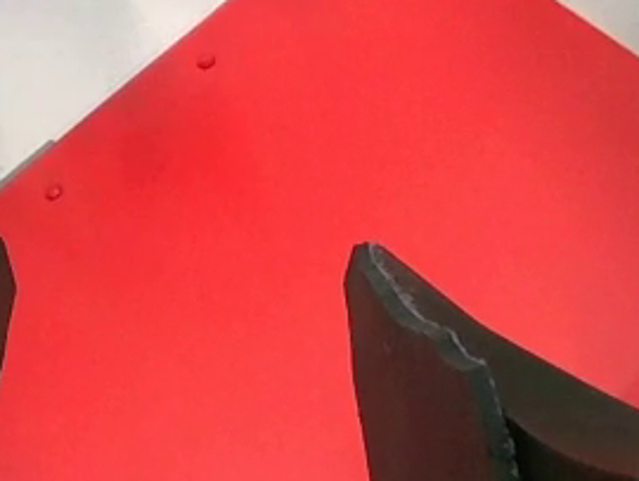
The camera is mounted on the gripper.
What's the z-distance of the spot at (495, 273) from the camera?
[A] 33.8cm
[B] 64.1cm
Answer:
A
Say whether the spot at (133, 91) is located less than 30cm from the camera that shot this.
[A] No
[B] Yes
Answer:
A
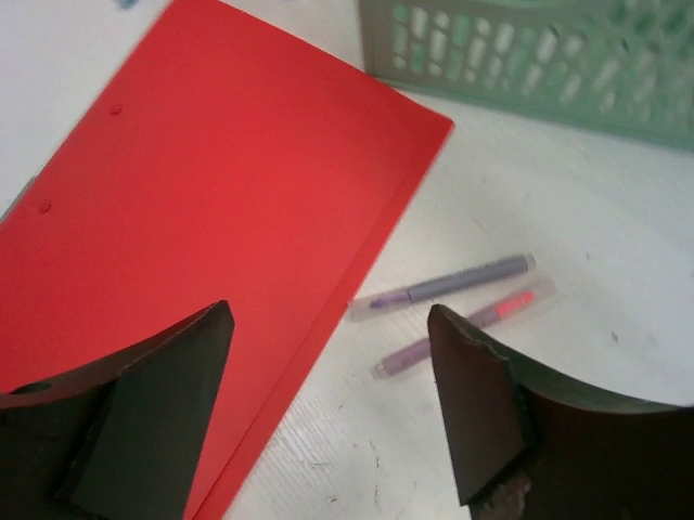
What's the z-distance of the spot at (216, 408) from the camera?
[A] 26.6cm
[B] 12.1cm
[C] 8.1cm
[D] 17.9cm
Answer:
A
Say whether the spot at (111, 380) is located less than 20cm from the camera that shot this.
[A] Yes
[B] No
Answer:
A
